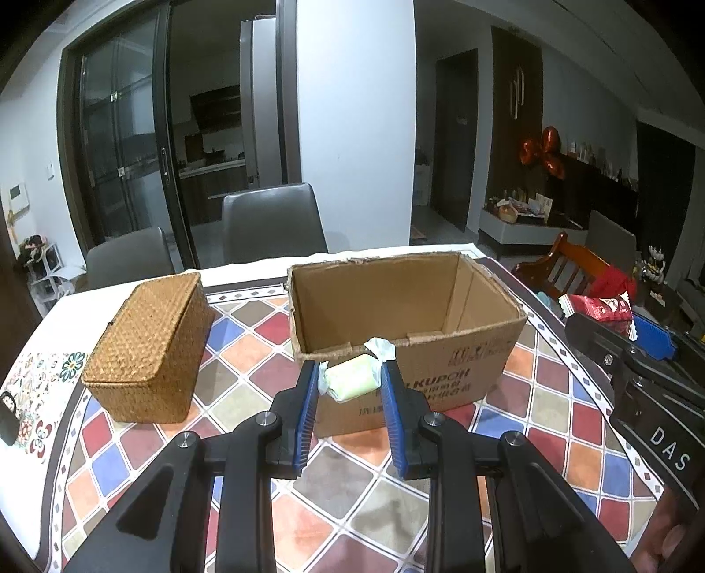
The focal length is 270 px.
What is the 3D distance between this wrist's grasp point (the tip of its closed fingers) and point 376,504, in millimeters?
202

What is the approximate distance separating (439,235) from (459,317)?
8.203 feet

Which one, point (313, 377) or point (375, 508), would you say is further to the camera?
point (375, 508)

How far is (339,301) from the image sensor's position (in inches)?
13.83

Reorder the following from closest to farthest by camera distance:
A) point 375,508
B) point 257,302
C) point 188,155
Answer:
point 375,508 → point 257,302 → point 188,155

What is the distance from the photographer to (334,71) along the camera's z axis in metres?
0.94

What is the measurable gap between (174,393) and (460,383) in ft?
1.15

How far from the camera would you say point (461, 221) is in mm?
2795

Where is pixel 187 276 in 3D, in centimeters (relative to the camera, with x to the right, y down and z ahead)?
(-29.2, -4.3, 42.8)

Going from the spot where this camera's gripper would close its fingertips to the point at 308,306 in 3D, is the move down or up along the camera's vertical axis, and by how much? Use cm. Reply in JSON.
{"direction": "up", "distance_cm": 2.6}

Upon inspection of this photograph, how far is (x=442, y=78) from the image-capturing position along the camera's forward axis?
2.37 m

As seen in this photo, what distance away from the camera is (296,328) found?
234mm

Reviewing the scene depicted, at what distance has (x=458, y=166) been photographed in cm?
264.3

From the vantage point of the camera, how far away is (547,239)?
2.12m

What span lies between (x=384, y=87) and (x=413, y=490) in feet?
4.84

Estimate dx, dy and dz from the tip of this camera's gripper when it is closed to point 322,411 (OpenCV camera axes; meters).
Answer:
(-0.025, 0.073, 0.115)

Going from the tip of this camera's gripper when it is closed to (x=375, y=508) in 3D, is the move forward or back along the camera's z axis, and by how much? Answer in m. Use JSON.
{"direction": "forward", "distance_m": 0.087}

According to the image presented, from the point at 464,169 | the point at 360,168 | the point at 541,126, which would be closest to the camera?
the point at 360,168

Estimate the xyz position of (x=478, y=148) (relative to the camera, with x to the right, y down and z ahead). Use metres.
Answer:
(1.280, -1.490, 2.154)

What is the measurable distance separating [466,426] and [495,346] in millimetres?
122

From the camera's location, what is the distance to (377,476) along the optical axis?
24.9cm

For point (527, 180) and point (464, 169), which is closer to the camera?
point (527, 180)

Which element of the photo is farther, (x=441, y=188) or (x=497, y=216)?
(x=441, y=188)

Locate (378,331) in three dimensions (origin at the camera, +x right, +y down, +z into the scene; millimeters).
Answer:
(43, 47, 396)

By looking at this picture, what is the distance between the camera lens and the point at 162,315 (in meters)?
0.34

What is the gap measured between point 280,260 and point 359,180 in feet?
2.78

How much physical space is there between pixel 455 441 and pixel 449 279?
33.0 centimetres
